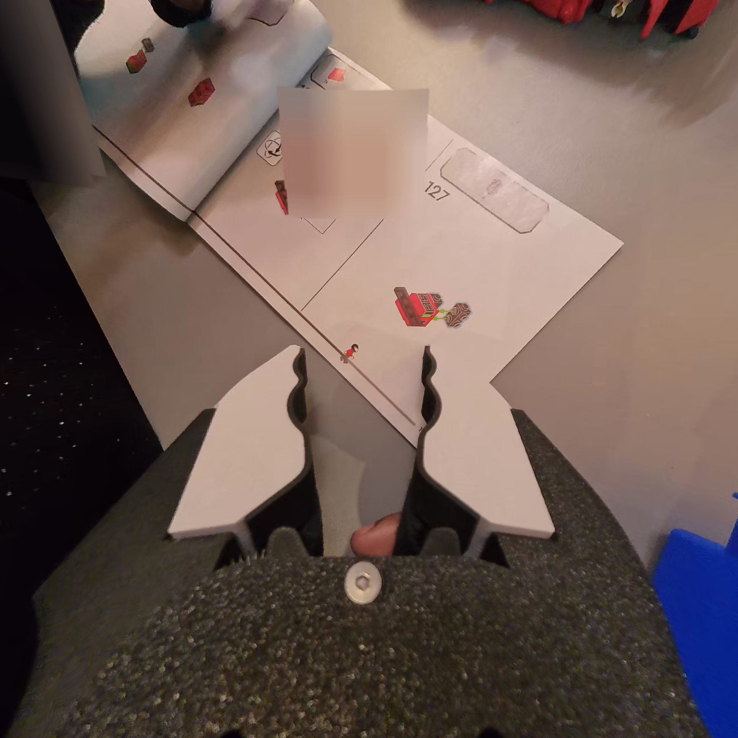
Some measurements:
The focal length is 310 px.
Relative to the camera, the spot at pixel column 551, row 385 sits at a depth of 135 mm.
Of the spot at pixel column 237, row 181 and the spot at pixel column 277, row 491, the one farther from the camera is the spot at pixel column 237, row 181.
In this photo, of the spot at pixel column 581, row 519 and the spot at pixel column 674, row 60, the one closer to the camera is the spot at pixel column 581, row 519.
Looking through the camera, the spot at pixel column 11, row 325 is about 171 mm away.
